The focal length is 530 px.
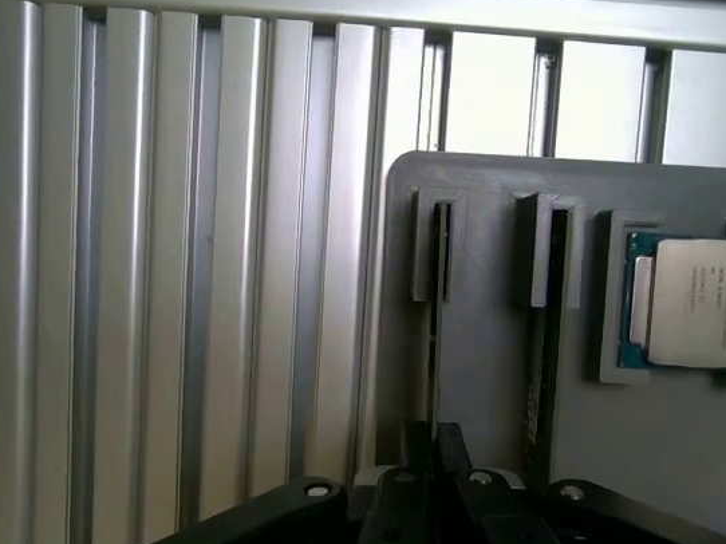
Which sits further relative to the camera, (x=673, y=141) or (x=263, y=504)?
(x=673, y=141)

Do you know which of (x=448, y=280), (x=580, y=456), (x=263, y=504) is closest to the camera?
(x=263, y=504)

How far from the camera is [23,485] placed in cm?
19.4

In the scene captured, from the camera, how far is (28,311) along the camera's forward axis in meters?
0.193

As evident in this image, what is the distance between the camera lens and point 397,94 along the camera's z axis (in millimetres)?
188

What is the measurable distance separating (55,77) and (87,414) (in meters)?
0.121

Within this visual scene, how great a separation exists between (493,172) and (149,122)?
0.402 ft

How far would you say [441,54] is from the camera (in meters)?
0.190

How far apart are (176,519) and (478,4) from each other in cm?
21.5

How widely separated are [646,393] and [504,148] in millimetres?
100

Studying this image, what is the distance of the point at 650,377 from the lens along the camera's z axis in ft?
0.587

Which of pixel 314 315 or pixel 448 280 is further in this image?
pixel 314 315

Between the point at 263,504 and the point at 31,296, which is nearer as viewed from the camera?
the point at 263,504

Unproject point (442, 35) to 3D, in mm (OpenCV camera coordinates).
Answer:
(29, -84, 189)

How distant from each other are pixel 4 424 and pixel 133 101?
125 millimetres

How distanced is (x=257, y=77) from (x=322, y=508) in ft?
0.490

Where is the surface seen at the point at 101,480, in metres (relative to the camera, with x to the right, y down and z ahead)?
(-0.095, 0.076, 0.193)

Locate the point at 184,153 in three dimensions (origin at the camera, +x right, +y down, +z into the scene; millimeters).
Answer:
(-63, -42, 191)

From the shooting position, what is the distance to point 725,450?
179 millimetres

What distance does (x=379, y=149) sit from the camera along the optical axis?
18.8 cm

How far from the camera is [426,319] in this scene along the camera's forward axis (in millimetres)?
183

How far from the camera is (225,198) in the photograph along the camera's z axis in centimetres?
19.0

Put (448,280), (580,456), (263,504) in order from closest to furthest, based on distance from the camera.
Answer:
(263,504)
(448,280)
(580,456)
